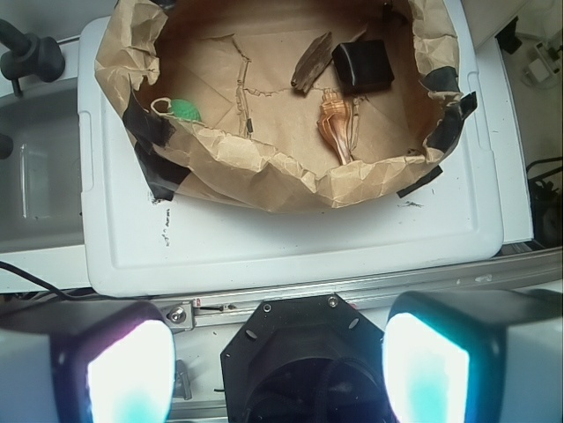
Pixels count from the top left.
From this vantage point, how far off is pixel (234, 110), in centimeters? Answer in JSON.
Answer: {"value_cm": 28.4}
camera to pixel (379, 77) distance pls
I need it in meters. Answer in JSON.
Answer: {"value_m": 0.267}
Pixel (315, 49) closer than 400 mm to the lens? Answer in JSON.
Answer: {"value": true}
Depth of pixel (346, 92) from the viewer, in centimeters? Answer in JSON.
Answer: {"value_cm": 27.6}
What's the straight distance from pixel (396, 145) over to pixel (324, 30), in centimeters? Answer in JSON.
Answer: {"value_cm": 13.8}
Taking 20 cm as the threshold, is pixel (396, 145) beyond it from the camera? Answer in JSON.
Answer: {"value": true}
